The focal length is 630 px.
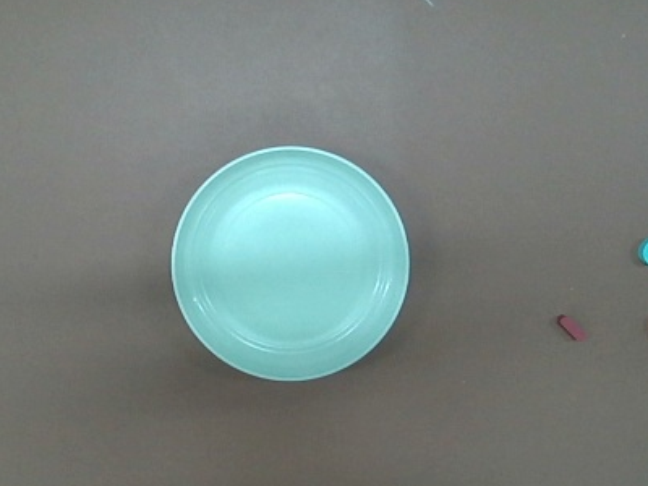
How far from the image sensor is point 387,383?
0.568 meters

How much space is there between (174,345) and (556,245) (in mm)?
346

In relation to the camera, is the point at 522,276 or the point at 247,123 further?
the point at 522,276

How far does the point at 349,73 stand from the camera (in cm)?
53.2

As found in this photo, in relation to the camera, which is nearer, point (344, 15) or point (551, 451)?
point (344, 15)

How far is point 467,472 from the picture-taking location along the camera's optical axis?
58.4 centimetres

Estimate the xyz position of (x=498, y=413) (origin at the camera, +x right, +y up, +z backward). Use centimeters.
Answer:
(15.7, -15.5, -57.9)

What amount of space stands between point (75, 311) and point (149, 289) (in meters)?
0.071

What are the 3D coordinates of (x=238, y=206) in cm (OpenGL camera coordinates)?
(-7.3, 3.1, -53.0)

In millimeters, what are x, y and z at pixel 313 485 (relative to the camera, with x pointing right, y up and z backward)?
(-10, -225, -575)

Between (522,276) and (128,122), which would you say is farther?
(522,276)

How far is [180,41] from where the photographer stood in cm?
51.7

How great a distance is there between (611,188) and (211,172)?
34.1 cm

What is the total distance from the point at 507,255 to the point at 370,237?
4.85 inches

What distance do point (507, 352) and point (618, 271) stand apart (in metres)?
0.117

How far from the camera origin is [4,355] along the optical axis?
537 millimetres

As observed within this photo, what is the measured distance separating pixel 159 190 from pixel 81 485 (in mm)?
286

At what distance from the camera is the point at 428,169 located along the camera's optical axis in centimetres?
54.7

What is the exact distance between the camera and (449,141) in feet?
1.790

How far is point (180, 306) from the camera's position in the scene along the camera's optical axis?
0.516m

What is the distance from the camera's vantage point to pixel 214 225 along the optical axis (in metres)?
0.528
